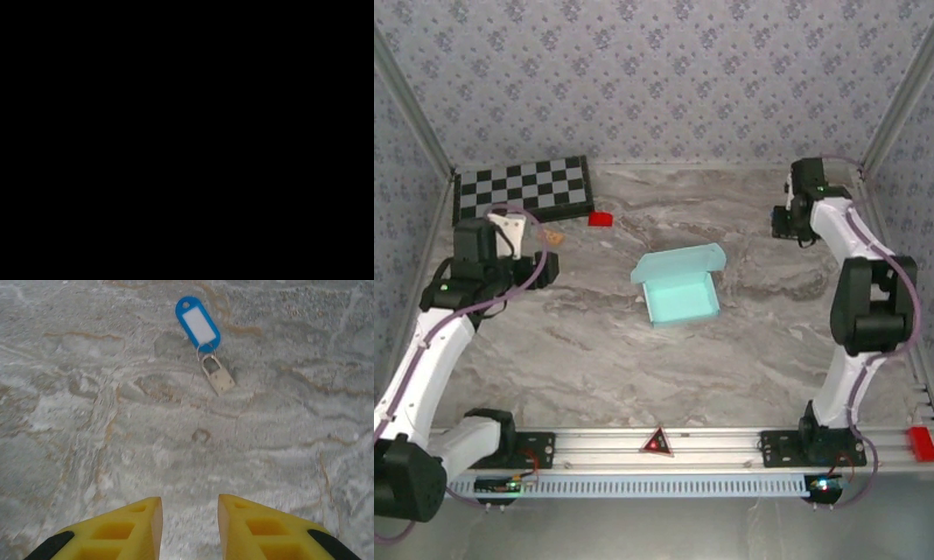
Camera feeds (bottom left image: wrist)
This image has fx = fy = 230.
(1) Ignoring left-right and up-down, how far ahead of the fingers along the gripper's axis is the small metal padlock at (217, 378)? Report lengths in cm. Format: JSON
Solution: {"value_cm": 10.4}
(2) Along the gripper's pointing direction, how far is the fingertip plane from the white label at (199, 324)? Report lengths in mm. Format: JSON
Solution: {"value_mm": 130}
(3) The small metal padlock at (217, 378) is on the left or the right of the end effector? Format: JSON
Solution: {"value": "right"}
